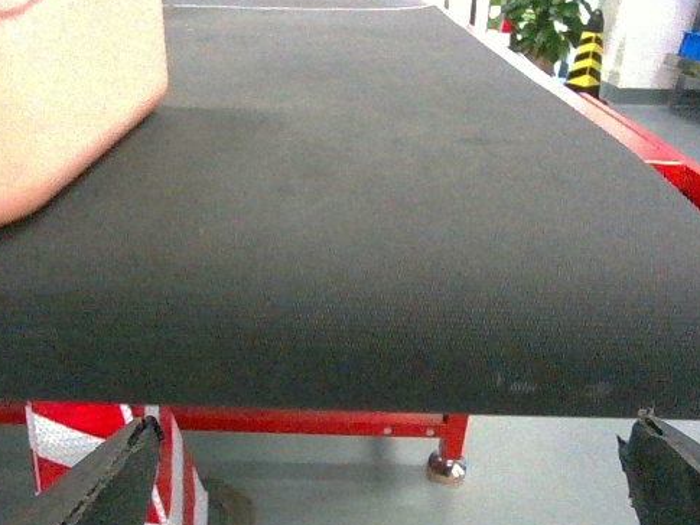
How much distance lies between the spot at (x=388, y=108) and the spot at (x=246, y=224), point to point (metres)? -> about 0.269 metres
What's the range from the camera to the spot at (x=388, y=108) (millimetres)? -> about 521 millimetres
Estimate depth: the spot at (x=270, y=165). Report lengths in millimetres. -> about 372 millimetres
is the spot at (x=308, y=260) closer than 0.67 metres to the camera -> yes
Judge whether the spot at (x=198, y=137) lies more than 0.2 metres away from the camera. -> yes
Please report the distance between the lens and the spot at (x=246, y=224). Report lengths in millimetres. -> about 295 millimetres
